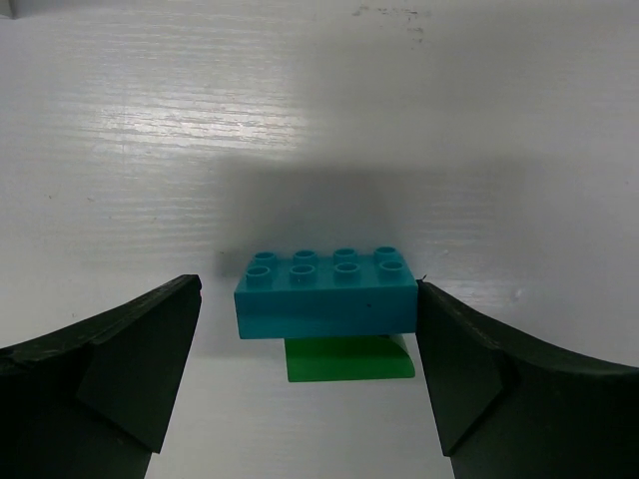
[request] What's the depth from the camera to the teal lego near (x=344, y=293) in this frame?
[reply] 13.3 cm
